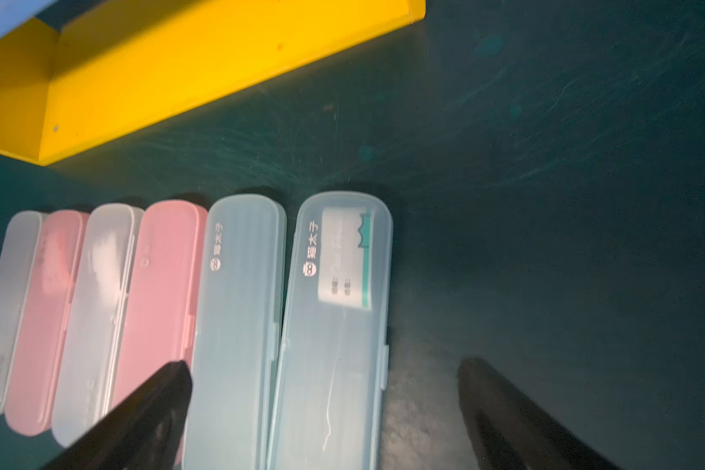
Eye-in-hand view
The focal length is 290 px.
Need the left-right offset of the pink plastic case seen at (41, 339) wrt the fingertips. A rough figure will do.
30 cm left

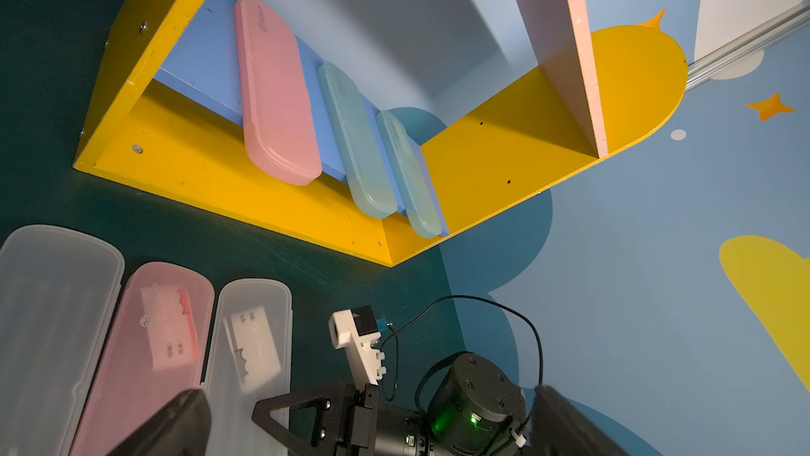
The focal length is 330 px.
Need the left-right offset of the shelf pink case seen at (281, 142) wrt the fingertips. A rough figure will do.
8 cm left

